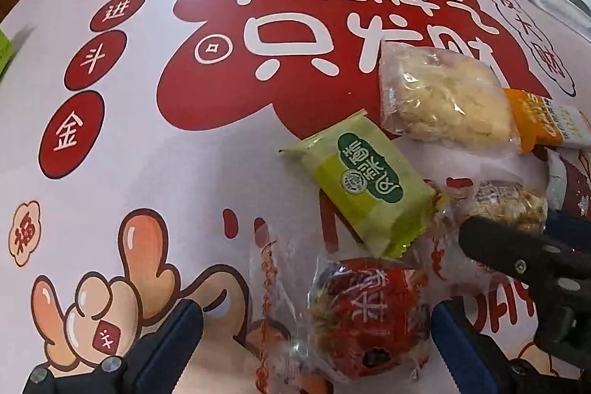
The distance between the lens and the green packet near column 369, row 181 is 5 in.
